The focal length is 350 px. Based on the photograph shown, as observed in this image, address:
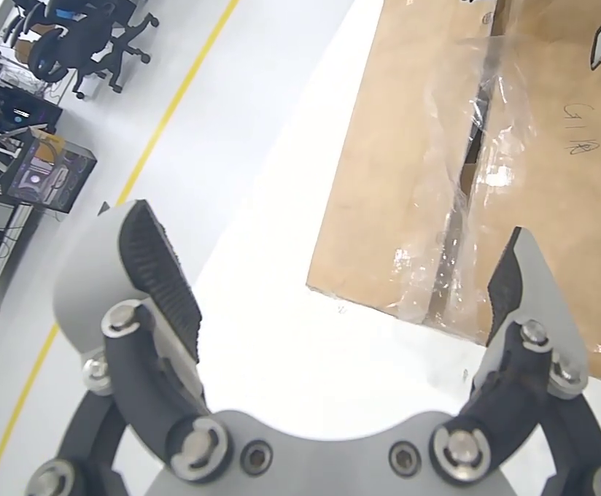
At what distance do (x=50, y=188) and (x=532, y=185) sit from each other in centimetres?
312.8

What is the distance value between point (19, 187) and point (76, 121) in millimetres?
906

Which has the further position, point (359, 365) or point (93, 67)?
point (93, 67)

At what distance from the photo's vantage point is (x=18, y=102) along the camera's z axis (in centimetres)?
322.0

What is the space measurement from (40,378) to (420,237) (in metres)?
2.794

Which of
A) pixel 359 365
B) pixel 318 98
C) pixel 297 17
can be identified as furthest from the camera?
pixel 297 17

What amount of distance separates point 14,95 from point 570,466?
14.388 ft

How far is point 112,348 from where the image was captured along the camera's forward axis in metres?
0.082

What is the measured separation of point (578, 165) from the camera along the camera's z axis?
0.195 meters

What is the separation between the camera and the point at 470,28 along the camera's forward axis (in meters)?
0.252

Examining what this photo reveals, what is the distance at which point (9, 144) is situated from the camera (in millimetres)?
2707

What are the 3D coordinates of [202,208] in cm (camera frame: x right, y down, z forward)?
(-48.5, -19.5, 176.6)

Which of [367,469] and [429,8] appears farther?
[429,8]

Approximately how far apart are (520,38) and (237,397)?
0.550m

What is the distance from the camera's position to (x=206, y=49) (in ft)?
6.926

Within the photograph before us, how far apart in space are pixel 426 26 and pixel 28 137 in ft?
9.965

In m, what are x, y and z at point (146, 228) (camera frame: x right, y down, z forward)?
(-0.046, -0.006, 0.108)

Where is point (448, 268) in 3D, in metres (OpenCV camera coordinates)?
(0.101, 0.015, 0.231)

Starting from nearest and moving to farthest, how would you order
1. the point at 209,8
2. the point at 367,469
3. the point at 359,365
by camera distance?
the point at 367,469, the point at 359,365, the point at 209,8

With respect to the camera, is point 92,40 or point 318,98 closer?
point 318,98

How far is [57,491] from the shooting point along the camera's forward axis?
0.069m

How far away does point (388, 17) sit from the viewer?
30.9 centimetres

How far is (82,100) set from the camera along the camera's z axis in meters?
3.156
